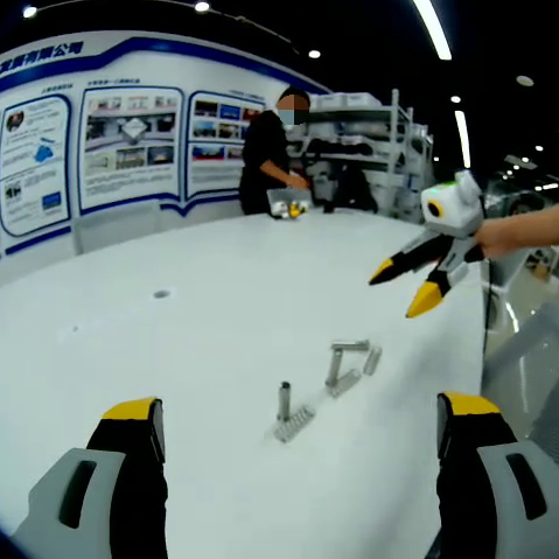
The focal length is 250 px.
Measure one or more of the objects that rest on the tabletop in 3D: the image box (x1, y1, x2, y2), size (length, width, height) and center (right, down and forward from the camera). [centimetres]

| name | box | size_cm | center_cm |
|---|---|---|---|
| metal cylinder | [277, 382, 291, 421] | [1.0, 0.9, 5.6] | [0.3, 13.2, 23.7] |

